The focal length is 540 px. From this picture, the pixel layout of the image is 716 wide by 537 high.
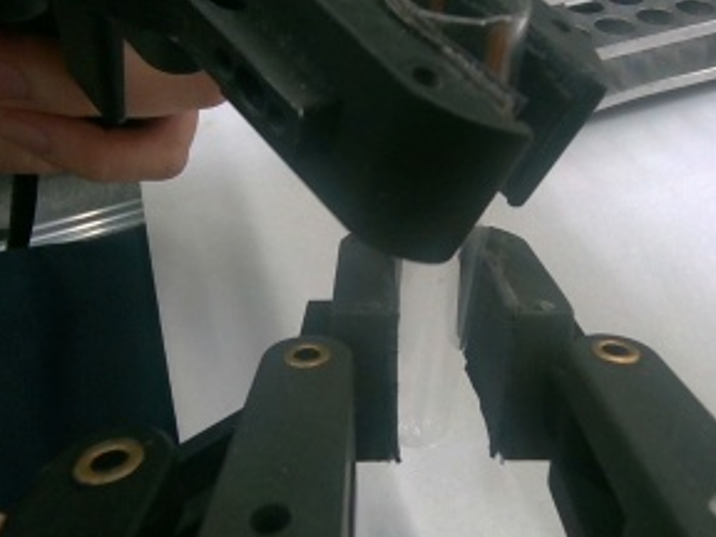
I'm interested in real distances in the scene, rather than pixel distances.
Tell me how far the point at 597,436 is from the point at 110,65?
0.316 feet

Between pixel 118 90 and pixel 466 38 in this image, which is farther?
pixel 118 90

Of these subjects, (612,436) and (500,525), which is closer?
(612,436)

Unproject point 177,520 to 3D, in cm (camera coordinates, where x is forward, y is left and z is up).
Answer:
(6.0, 2.0, -2.8)

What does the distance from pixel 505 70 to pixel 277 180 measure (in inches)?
7.72

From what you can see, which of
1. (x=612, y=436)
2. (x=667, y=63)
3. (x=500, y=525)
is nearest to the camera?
(x=612, y=436)

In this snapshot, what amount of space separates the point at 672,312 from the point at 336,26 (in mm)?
179

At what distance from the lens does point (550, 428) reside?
0.255 ft

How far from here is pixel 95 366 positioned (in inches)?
9.60

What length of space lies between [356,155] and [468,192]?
0.045ft

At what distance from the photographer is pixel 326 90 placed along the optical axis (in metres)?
0.062

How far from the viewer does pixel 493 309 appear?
0.082 metres

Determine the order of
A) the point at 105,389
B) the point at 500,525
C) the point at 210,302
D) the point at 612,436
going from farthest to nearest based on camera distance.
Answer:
the point at 105,389
the point at 210,302
the point at 500,525
the point at 612,436

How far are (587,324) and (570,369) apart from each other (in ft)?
0.422

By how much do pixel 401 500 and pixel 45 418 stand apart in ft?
0.531

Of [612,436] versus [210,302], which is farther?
[210,302]

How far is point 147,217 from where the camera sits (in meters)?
0.246

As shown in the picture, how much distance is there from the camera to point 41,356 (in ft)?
0.821

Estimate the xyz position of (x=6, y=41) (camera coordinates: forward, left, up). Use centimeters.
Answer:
(12.4, 7.7, 5.0)

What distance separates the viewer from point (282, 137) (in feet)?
0.227

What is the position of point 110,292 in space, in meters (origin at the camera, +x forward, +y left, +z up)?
(0.275, 0.122, -0.012)

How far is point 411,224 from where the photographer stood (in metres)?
0.064

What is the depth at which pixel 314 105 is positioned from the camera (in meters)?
0.062
